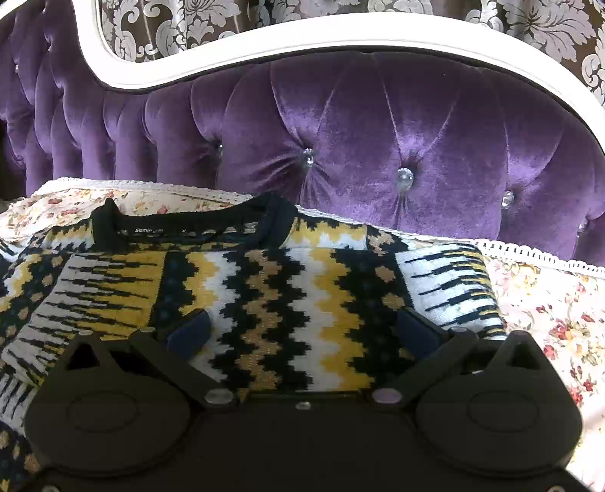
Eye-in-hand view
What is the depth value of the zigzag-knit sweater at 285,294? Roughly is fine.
14 cm
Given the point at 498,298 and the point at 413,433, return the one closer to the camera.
the point at 413,433
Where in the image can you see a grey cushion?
I can't spot any grey cushion.
